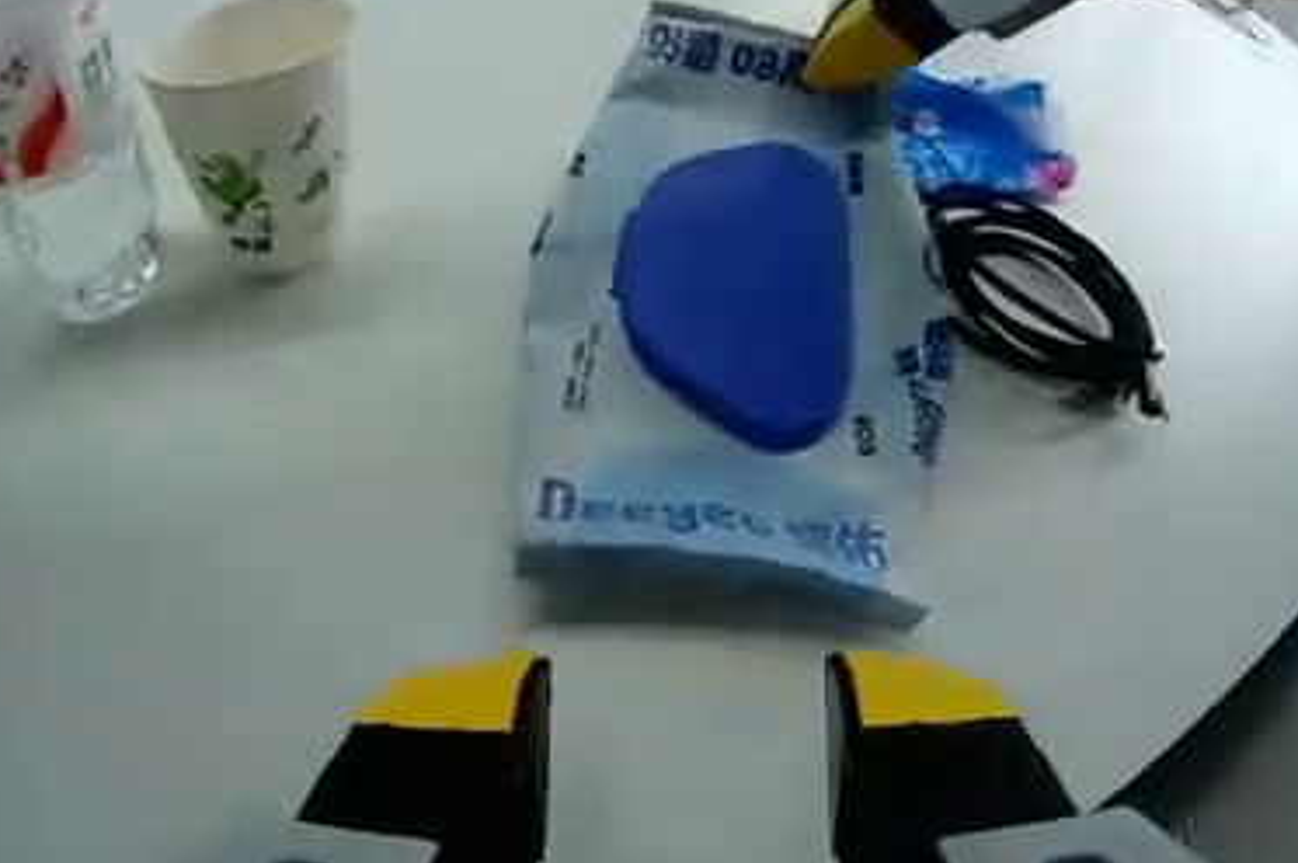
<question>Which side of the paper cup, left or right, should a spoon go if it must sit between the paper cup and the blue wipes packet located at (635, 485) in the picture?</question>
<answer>right</answer>
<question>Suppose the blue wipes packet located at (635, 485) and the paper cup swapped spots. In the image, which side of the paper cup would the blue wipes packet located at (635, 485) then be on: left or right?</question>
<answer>left</answer>
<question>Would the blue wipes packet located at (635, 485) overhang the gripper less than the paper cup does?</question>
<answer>no</answer>
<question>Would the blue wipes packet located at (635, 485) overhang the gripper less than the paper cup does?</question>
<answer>no</answer>
